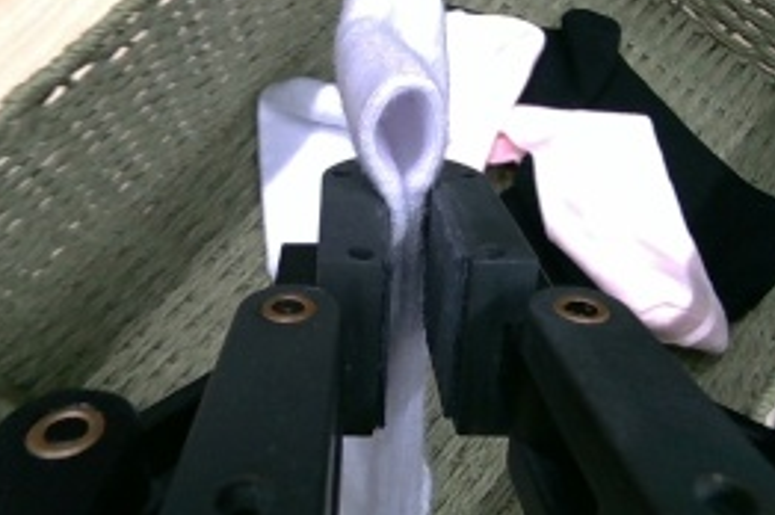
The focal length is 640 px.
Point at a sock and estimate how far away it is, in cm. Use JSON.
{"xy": [613, 223], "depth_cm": 28.9}
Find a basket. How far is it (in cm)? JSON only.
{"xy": [57, 267], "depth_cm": 29.3}
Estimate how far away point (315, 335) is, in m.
0.071
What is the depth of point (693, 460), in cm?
5.3
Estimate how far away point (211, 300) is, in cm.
30.3
